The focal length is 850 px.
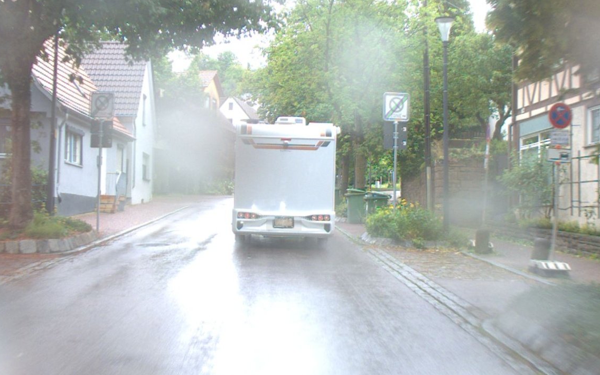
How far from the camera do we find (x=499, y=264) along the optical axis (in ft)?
51.8

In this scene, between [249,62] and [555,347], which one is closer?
[555,347]

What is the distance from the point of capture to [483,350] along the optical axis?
772 centimetres

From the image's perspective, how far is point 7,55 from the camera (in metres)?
17.3

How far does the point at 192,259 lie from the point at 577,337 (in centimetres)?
913

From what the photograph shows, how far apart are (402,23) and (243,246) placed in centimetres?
1522

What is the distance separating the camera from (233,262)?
1520 cm

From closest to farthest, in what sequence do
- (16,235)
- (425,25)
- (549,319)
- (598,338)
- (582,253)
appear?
1. (598,338)
2. (549,319)
3. (16,235)
4. (582,253)
5. (425,25)

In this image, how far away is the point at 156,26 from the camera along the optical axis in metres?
16.2

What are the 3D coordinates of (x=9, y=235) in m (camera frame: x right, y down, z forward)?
(-5.46, 0.87, 16.02)

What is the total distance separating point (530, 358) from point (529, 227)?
13.4 m

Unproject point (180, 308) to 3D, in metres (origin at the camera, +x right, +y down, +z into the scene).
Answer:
(-1.37, 1.32, 9.76)

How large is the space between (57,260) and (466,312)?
8205 millimetres

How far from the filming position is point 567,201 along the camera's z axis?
66.7 feet

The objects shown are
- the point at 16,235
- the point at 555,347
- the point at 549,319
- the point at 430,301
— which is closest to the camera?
the point at 555,347

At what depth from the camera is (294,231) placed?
59.5ft

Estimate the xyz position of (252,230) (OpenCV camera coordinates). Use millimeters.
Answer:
(-1012, 863, 18056)

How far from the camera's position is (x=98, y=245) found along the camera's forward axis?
18.5m

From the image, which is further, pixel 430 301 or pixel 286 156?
pixel 286 156

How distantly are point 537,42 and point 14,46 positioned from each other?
33.6ft

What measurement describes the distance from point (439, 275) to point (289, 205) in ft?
16.0

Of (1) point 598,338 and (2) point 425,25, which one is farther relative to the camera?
(2) point 425,25

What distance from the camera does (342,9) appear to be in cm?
3050
